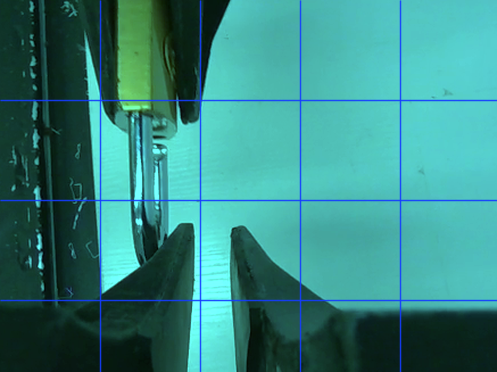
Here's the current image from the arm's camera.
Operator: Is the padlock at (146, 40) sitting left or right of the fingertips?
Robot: left
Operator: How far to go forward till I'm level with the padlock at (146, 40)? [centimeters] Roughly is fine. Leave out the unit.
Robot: 2
